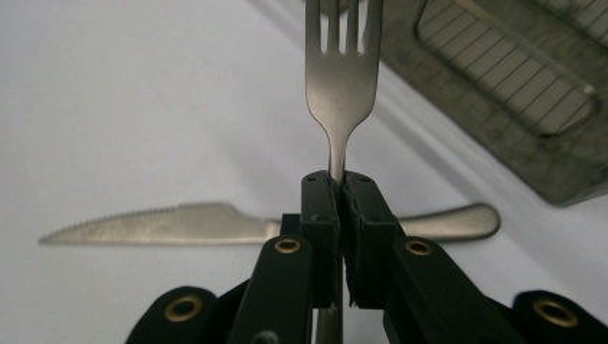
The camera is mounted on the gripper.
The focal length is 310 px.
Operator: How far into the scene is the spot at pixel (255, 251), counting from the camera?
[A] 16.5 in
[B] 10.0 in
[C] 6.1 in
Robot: [C]
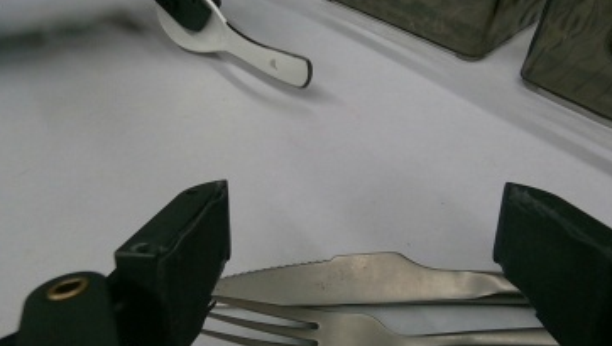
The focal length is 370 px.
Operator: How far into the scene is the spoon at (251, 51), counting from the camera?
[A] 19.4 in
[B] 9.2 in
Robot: [B]
